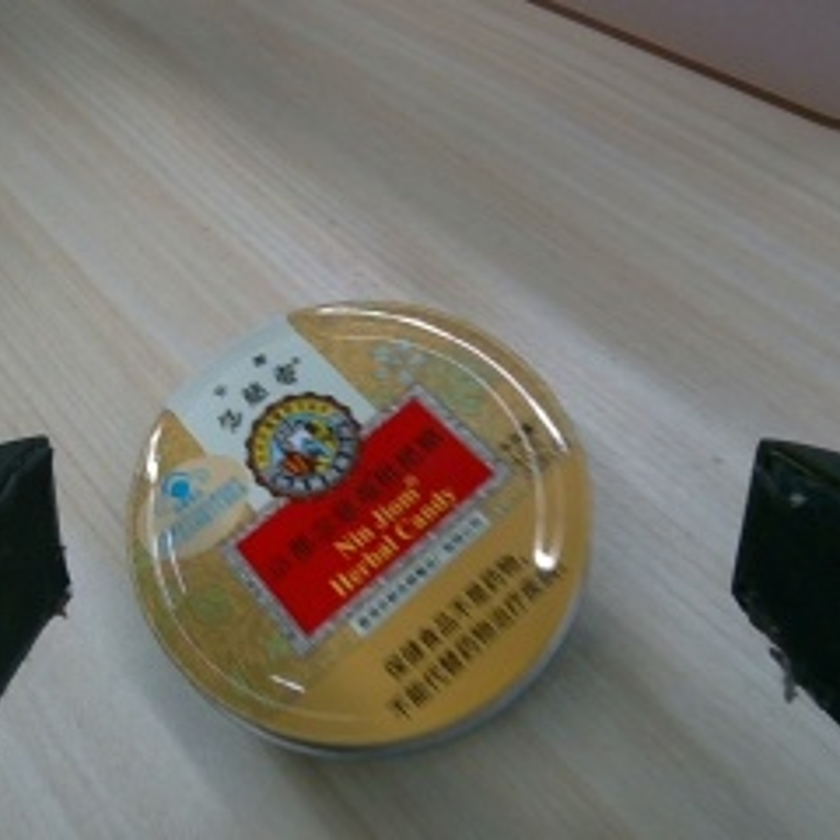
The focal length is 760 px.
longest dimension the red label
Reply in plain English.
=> The longest measurement of the red label is around 36 mm.
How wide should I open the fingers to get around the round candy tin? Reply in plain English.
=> The round candy tin has a width of 68 mm.
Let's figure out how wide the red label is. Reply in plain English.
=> A gripper closing on the red label needs an opening of about 14 mm.
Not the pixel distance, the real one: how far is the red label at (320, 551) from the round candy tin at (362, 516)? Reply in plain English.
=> Going straight from the red label at (320, 551) to the round candy tin at (362, 516) covers 8 mm.
